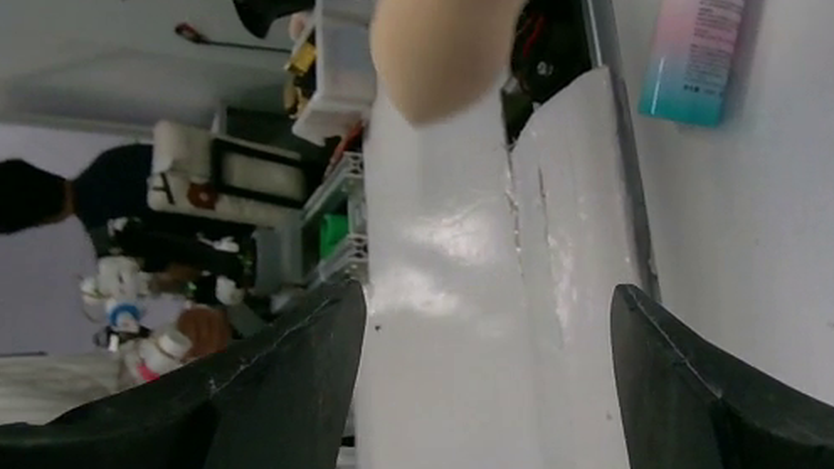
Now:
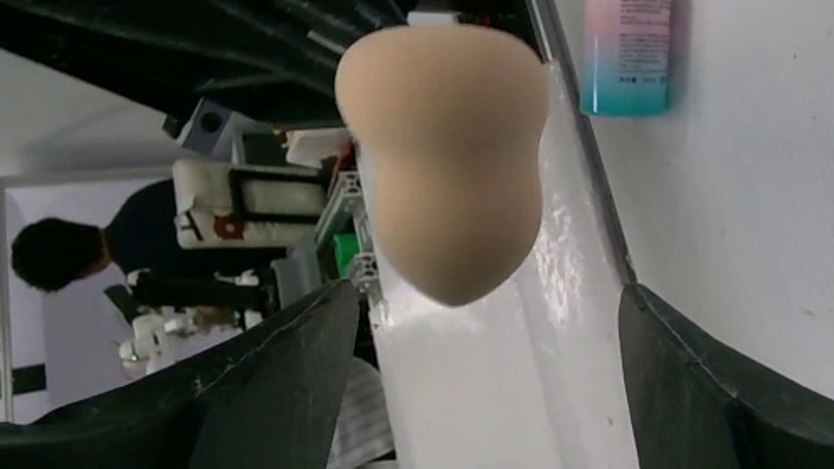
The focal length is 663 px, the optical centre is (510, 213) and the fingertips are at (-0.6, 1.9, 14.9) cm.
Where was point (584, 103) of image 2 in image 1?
[640, 106]
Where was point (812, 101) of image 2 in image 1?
out of view
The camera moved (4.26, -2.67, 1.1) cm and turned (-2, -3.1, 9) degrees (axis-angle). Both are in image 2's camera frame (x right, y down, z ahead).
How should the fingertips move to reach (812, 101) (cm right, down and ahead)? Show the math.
Match in image 1: out of view, so can't triangulate
Estimated depth: about 27.2 cm
Right of the camera = (x - centre x) * depth / focal length = (812 - 510) * 27.2 / 663 = 12.4 cm
Down from the camera = (y - centre y) * depth / focal length = (101 - 213) * 27.2 / 663 = -4.6 cm
Offset = (right, down, depth) - fingertips = (12.4, -4.6, 27.2) - (-0.6, 1.9, 14.9) = (13.0, -6.5, 12.3) cm
Would the fingertips close on that exact spot? no
